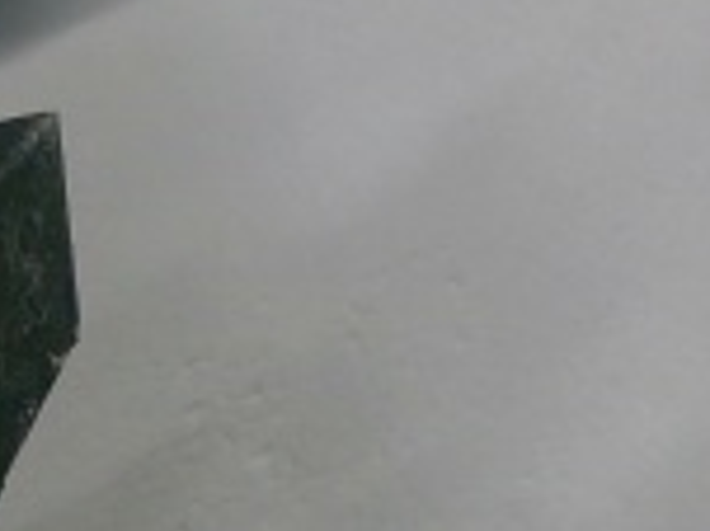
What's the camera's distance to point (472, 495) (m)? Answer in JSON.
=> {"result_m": 0.154}
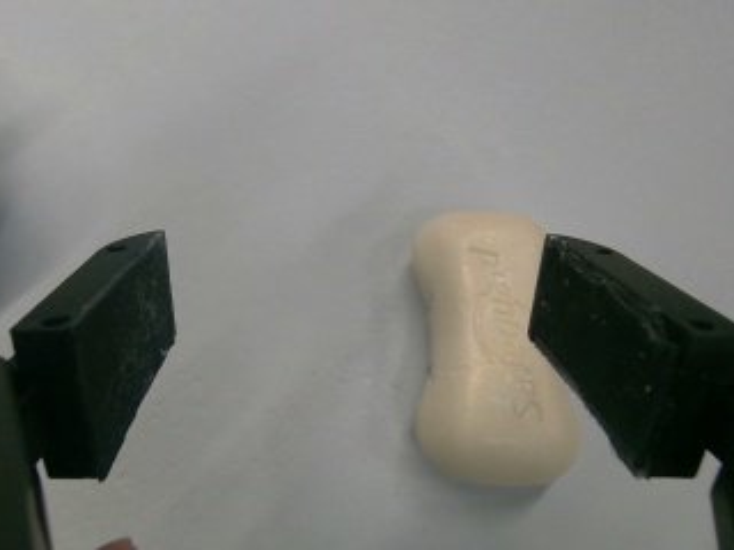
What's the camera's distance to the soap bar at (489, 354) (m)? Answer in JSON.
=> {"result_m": 0.159}
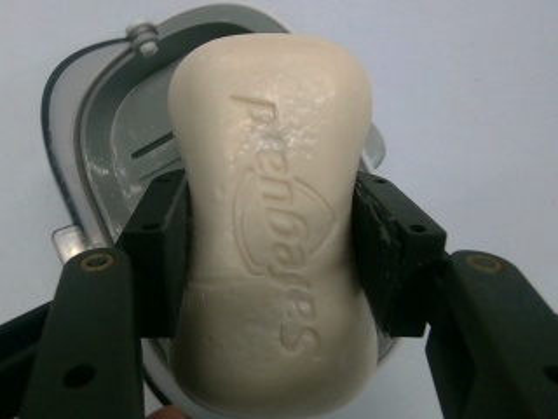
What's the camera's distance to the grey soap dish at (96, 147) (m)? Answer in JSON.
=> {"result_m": 0.124}
